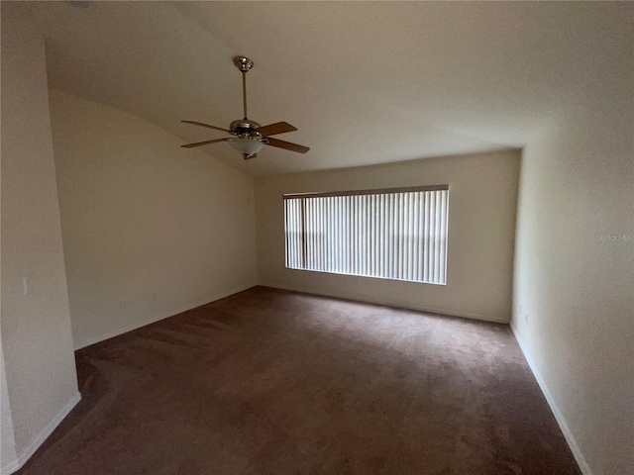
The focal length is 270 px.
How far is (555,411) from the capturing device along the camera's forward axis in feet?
6.64

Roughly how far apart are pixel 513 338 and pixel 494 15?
3427 mm

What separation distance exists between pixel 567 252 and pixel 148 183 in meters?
4.75

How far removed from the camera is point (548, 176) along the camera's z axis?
2.39m

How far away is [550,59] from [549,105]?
720mm

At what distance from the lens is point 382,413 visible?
6.81 feet

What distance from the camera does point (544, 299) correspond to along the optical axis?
2.37 metres

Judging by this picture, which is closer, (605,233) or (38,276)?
(605,233)

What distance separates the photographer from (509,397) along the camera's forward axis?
2.24 m

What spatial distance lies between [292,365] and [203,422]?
0.97m

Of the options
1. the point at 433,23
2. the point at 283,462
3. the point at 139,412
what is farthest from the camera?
the point at 139,412

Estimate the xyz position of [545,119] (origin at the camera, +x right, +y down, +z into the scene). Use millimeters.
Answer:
(1955, -1013, 2291)

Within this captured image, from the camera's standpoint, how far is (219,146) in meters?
4.41

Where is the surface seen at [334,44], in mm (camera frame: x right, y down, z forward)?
(113, -1263, 1746)

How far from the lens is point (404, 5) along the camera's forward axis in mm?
1319

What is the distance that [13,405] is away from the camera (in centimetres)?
164

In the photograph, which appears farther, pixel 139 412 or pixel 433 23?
pixel 139 412

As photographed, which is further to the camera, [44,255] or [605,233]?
[44,255]

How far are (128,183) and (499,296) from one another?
17.6 ft

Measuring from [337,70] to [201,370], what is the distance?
3.01m

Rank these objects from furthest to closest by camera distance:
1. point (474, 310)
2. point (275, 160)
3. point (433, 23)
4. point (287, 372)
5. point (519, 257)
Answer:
point (275, 160), point (474, 310), point (519, 257), point (287, 372), point (433, 23)

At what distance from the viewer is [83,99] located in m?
3.14

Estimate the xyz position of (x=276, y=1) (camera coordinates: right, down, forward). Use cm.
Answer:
(-22, -132, 150)
